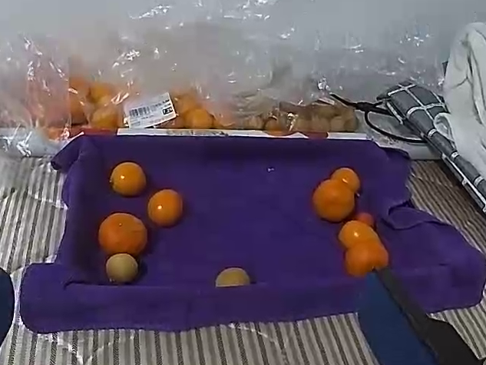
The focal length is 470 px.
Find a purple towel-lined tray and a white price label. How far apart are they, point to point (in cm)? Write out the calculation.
Purple towel-lined tray: at (246, 192), depth ≈ 48.4 cm
White price label: at (148, 112), depth ≈ 55.6 cm
Offset across the image ≈ 13.8 cm
Depth offset = 55.6 − 48.4 = 7.2 cm
Straight-line distance = √(offset across the image² + depth offset²) = √(13.8² + 7.2²) = 15.6 cm
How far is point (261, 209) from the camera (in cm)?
46.3
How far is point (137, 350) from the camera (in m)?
0.328
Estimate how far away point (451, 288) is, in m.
0.357
